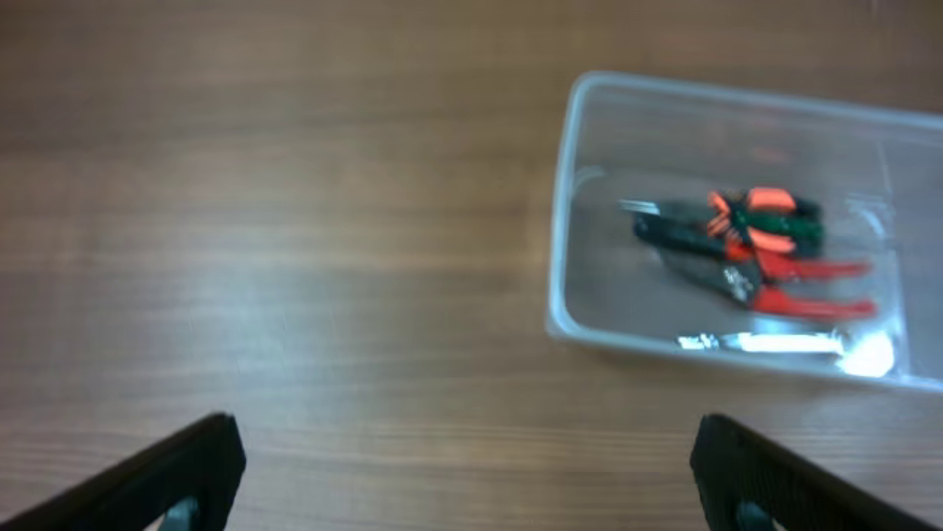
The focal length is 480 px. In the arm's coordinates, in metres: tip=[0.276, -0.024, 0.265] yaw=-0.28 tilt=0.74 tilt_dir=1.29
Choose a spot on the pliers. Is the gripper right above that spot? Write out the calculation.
Pliers: pixel (744, 272)
Spot straight below the gripper: (472, 415)
Error right in the image: about 0.219 m
Error up in the image: about 0.112 m
Image right, in the arm's axes = (cos(yaw), sin(yaw)) = (cos(-0.28), sin(-0.28)) = (0.961, -0.276)
Image up, in the arm's axes = (-sin(yaw), cos(yaw)) = (0.276, 0.961)
Move = error right * image right + error up * image up = 0.219 * (0.961, -0.276) + 0.112 * (0.276, 0.961) = (0.241, 0.047) m
Target = tip + move = (0.276, -0.024) + (0.241, 0.047) = (0.517, 0.023) m
Length of the move = sqrt(0.241^2 + 0.047^2) = 0.246 m
Lined up (within 0.02 m)? 0.246 >= 0.02, so no
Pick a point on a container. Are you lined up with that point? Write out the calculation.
Container: pixel (666, 139)
Spot straight below the gripper: (472, 415)
Error right in the image: about 0.172 m
Error up in the image: about 0.237 m
Image right, in the arm's axes = (cos(yaw), sin(yaw)) = (cos(-0.28), sin(-0.28)) = (0.961, -0.276)
Image up, in the arm's axes = (-sin(yaw), cos(yaw)) = (0.276, 0.961)
Move = error right * image right + error up * image up = 0.172 * (0.961, -0.276) + 0.237 * (0.276, 0.961) = (0.231, 0.180) m
Target = tip + move = (0.276, -0.024) + (0.231, 0.180) = (0.507, 0.156) m
Length of the move = sqrt(0.231^2 + 0.180^2) = 0.293 m
Lined up (within 0.02 m)? 0.293 >= 0.02, so no
